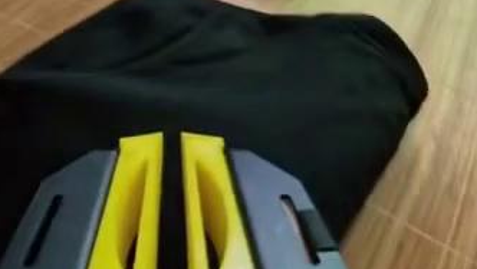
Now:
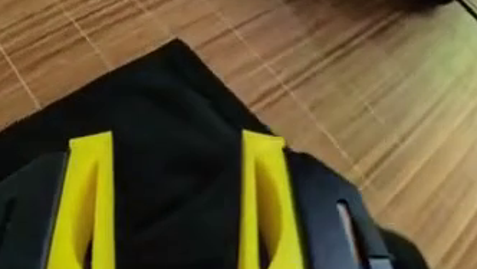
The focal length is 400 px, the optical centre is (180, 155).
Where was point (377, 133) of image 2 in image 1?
[308, 3]
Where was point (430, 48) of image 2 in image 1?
out of view
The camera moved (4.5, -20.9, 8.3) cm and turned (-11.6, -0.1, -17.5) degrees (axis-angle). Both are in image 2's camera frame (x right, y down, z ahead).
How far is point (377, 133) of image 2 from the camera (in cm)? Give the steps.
Same point in image 1: (308, 3)
Lens distortion: too large to triangulate
Depth by eye: about 35.6 cm
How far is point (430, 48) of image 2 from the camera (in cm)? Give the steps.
Same point in image 1: out of view, so can't triangulate
Depth by eye: about 41.2 cm
